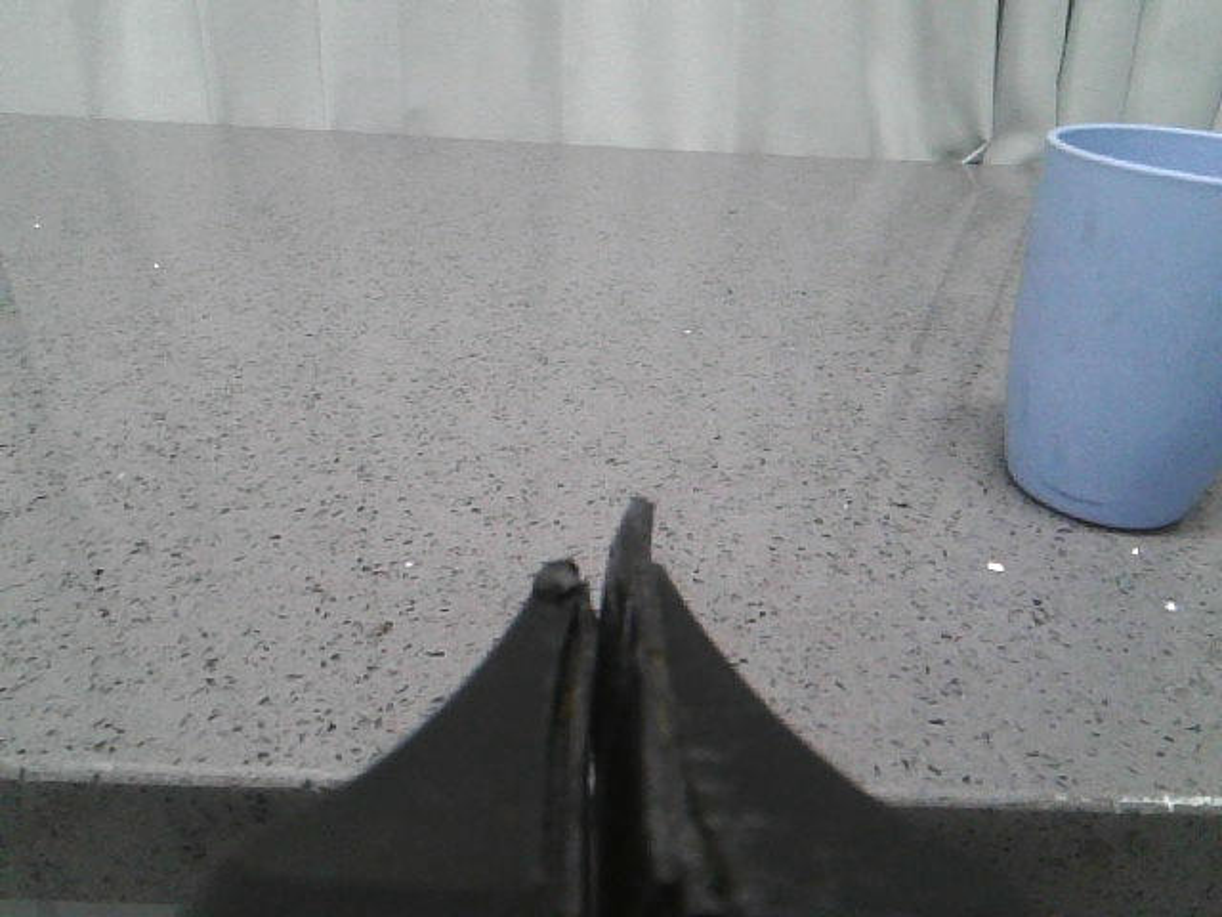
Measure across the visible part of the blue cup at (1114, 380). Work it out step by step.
True size ≈ 12.1 cm
Opposite edges: (1114, 125), (1114, 526)
Size in pixels = 526 − 125 = 401 px
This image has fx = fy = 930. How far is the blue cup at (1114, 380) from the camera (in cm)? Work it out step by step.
Depth = focal length × true size / size in pixels = 930 × 12.1 / 401 = 28.1 cm
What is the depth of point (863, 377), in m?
0.371
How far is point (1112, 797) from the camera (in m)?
0.191
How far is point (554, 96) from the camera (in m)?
0.742
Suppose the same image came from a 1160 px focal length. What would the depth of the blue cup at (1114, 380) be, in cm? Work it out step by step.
Depth = focal length × true size / size in pixels = 1160 × 12.1 / 401 = 35.0 cm
